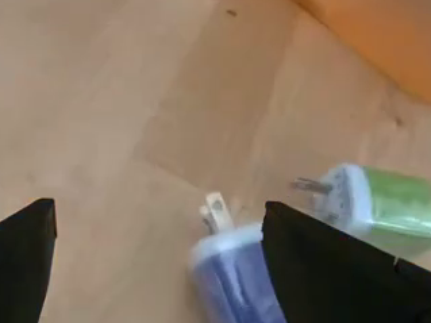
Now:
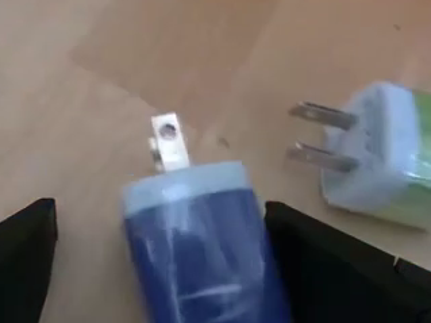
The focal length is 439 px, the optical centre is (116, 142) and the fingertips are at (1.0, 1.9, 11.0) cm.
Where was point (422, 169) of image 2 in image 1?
[376, 218]
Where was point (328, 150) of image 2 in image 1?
[317, 209]
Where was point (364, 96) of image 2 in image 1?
[334, 172]
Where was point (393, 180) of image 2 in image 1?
[360, 225]
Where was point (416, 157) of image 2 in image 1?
[371, 210]
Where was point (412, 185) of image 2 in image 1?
[372, 228]
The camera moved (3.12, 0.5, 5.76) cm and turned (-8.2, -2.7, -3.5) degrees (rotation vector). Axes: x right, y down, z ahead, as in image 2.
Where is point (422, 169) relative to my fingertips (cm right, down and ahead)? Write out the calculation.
Same point in image 1: (376, 218)
Lens distortion: small
Corrected for the turn = (376, 218) rotated by (8.2, 2.7, 3.5) degrees = (397, 172)
Shift in x = 397 - 422 = -25 px
Pixels from centre = 397 - 116 = 281 px
Depth = (focal length * move right - pixels from centre * move ahead) / shift = (439 * 3.12 - 281 * 5.76) / (-25) = (1369.68 - 1618.56) / (-25) = -248.88 / (-25) = 10.0 cm
Right of the camera = (x - centre x) * depth / focal length = (422 - 116) * 10.0 / 439 = 7.0 cm
Down from the camera = (y - centre y) * depth / focal length = (169 - 142) * 10.0 / 439 = 0.6 cm
From the fingertips = (right, down, depth) - fingertips = (7.0, 0.6, 10.0) - (1.0, 1.9, 11.0) = (6.0, -1.3, -1.0) cm
Between the fingers? no
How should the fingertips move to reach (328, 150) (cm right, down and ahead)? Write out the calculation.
Same point in image 1: (317, 209)
Lens distortion: small
Corrected for the turn = (317, 209) rotated by (8.2, 2.7, 3.5) degrees = (337, 159)
Shift in x = 337 - 328 = 9 px, too small to triangulate
Depth by eye ~ 12.6 cm
Right of the camera = (x - centre x) * depth / focal length = (328 - 116) * 12.6 / 439 = 6.1 cm
Down from the camera = (y - centre y) * depth / focal length = (150 - 142) * 12.6 / 439 = 0.2 cm
From the fingertips = (right, down, depth) - fingertips = (6.1, 0.2, 12.6) - (1.0, 1.9, 11.0) = (5.1, -1.7, 1.6) cm
Between the fingers? no
